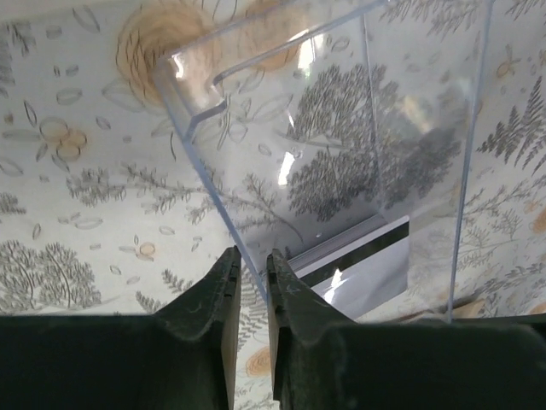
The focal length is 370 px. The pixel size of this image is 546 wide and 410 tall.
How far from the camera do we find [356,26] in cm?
16.1

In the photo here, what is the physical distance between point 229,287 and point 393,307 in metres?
0.261

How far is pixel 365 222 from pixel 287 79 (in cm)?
11.5

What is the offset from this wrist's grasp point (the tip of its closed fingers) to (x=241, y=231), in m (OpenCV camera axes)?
(-0.009, -0.006, 0.051)

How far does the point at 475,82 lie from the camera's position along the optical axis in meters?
0.210

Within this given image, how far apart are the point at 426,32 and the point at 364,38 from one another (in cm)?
3.5

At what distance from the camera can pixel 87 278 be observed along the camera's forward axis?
6.95 inches

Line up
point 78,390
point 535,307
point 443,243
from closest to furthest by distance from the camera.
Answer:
point 78,390 → point 443,243 → point 535,307

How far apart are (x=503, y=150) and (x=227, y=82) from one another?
0.682ft

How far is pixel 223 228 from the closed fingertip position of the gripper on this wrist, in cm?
4.9

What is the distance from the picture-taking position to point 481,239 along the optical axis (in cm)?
31.8

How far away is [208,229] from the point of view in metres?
0.190

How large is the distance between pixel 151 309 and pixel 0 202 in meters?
0.099

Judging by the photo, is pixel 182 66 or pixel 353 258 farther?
pixel 353 258

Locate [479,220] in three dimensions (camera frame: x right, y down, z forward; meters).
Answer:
(0.166, 0.013, 0.299)

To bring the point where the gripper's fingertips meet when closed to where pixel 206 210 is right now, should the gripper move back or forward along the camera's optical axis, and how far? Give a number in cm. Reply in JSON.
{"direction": "forward", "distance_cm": 3.5}

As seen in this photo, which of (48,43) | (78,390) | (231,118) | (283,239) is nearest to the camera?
(78,390)

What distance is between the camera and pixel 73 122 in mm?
135

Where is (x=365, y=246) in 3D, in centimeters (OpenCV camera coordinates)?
(5.7, 2.6, 23.0)

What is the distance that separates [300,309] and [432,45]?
16.1cm

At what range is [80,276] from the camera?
175 millimetres

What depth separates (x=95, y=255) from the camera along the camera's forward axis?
171 millimetres

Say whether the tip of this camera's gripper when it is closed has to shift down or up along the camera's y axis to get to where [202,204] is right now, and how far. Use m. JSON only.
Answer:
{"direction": "up", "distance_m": 0.020}

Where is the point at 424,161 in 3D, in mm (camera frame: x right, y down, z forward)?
(93, -27, 230)

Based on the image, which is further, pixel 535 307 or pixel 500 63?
pixel 535 307

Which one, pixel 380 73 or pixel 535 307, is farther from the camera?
pixel 535 307

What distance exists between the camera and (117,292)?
0.623 ft
